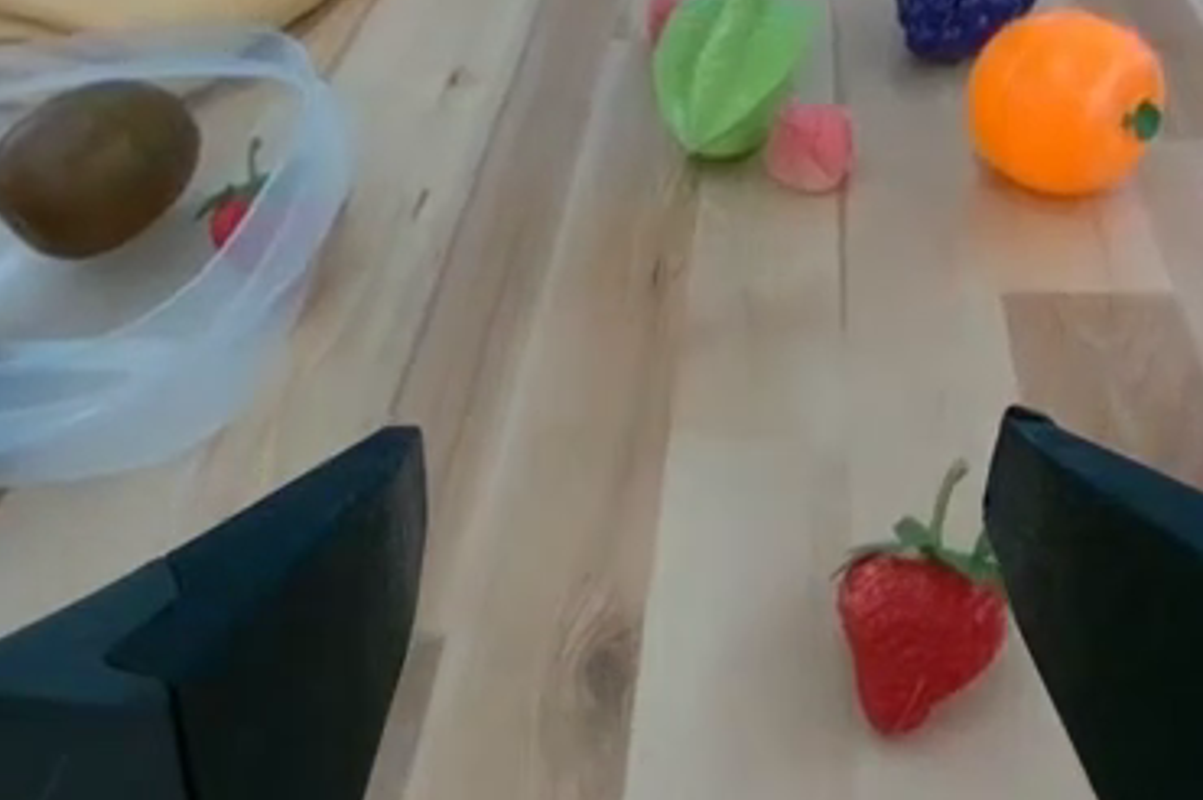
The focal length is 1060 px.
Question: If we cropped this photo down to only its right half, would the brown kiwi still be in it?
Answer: no

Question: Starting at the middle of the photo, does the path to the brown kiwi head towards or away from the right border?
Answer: away from

